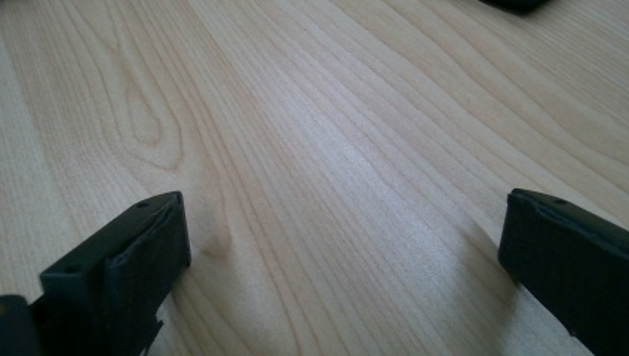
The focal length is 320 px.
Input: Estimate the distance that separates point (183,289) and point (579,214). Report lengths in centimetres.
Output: approx. 10.0 centimetres
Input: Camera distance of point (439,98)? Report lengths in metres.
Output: approx. 0.125 metres
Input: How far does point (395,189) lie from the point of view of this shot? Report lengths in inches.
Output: approx. 4.2 inches
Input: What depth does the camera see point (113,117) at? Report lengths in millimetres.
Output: approx. 120 millimetres
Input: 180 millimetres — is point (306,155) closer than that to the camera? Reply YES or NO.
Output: YES
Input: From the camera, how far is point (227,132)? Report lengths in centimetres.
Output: approx. 11.7 centimetres
